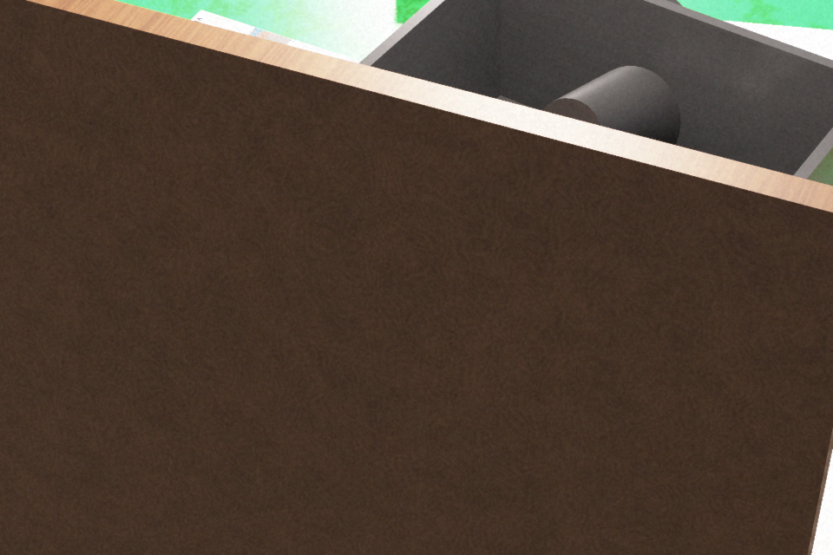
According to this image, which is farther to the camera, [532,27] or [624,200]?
[532,27]

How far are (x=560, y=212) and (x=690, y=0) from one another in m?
0.947

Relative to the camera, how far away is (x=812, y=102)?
1.594 meters

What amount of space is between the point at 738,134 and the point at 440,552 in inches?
21.97

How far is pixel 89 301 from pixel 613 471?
0.376 metres

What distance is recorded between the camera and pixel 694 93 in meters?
1.665

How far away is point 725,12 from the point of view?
1908 mm

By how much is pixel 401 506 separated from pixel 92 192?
29.8cm

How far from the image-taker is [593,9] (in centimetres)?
167.6

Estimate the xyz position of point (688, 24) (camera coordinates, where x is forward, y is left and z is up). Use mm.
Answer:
(1623, -235, 219)

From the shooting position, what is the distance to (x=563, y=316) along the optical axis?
3.566 ft

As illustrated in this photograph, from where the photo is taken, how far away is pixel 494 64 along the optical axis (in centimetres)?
177.5

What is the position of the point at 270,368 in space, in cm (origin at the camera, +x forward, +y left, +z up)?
(123.6, 9.6, -6.0)

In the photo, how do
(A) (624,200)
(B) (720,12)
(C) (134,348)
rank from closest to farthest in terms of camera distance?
(A) (624,200)
(C) (134,348)
(B) (720,12)

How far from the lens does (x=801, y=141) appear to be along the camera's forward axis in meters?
1.627

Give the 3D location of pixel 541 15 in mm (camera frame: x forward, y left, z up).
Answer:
(1718, -114, 240)

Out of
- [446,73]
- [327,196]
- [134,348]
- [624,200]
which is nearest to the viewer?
[624,200]

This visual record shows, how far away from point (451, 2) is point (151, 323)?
52.4cm

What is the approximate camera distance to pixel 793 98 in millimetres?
1604

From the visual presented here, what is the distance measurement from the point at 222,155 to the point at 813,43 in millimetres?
919

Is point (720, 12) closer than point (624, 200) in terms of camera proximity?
No

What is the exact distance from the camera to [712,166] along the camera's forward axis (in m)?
0.981
